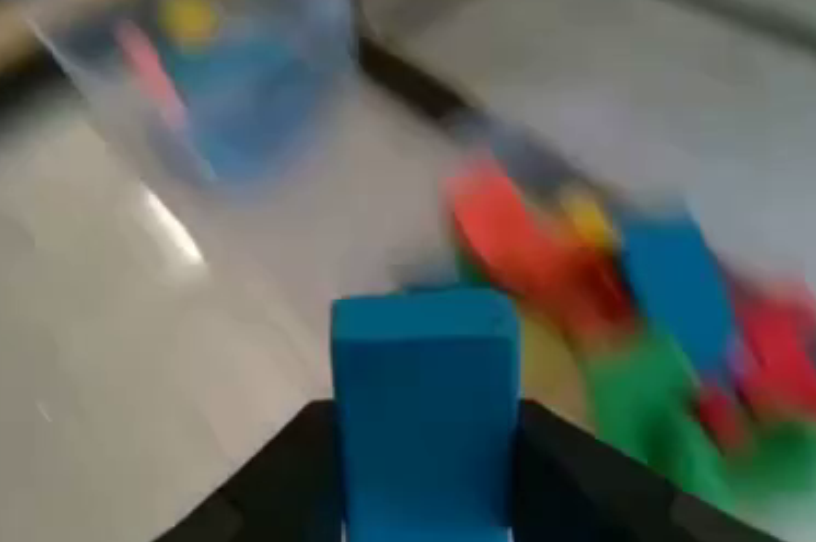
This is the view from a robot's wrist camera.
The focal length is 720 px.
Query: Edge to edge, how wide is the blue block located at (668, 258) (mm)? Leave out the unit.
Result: 31
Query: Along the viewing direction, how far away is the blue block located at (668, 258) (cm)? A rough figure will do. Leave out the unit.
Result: 26
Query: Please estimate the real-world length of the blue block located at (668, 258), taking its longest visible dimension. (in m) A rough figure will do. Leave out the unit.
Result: 0.07
